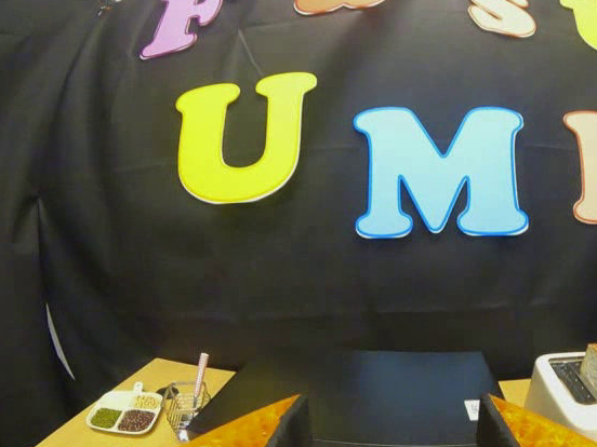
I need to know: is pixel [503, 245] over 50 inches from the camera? nope
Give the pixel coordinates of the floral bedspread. There isn't a floral bedspread in this view.
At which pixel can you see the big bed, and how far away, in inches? This photo doesn't show any big bed.
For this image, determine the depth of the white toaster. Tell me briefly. About 10.8 inches.
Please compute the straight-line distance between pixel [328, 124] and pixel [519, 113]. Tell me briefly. 16.0 inches
